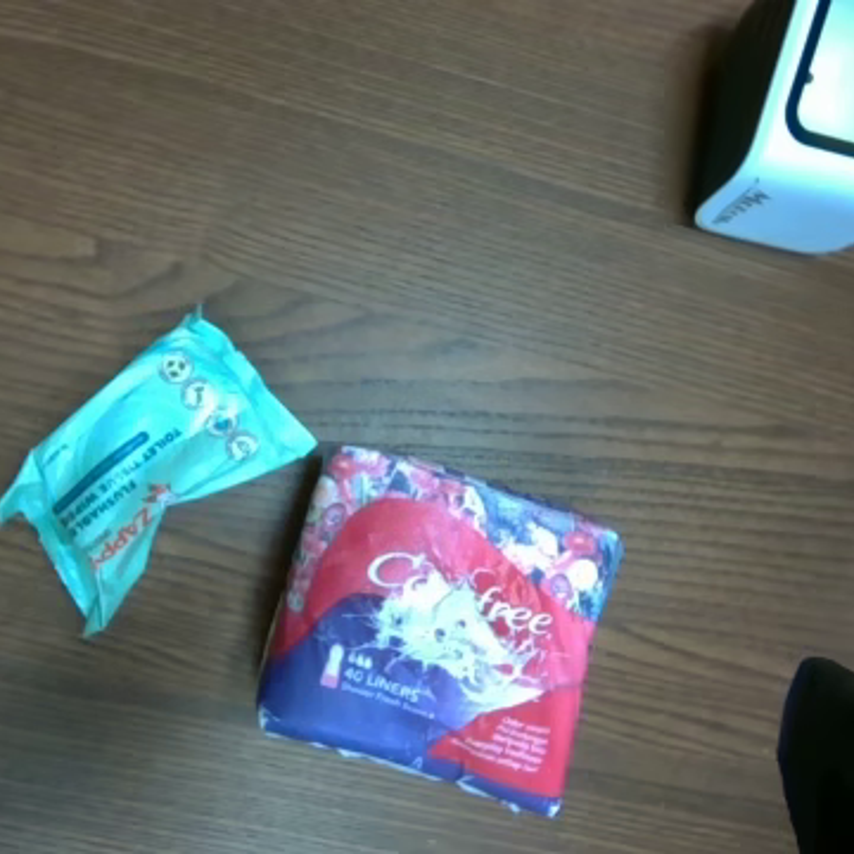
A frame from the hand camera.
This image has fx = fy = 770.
Operator: Is the teal packet leftward or rightward of the gripper?
Robot: left
Operator: Find the depth of the teal packet. A rough figure will do.
Robot: 33 cm
